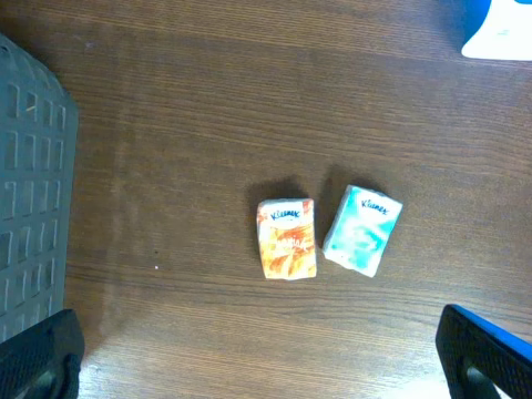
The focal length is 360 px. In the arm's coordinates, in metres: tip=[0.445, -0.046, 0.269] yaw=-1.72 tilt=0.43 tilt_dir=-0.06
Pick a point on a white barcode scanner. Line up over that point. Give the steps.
White barcode scanner: at (519, 29)
Spot straight below the gripper: (271, 229)
Gap right in the image: about 0.209 m
Gap up in the image: about 0.177 m
Image right, in the arm's axes = (cos(yaw), sin(yaw)) = (cos(-1.72), sin(-1.72)) = (-0.149, -0.989)
Image up, in the arm's axes = (-sin(yaw), cos(yaw)) = (0.989, -0.149)
Move = gap right * image right + gap up * image up = 0.209 * (-0.149, -0.989) + 0.177 * (0.989, -0.149) = (0.144, -0.233) m
New position = tip + move = (0.445, -0.046) + (0.144, -0.233) = (0.589, -0.279) m
Distance to move = sqrt(0.144^2 + (-0.233)^2) = 0.274 m
Already lined up (within 0.02 m)? 0.274 >= 0.02, so no
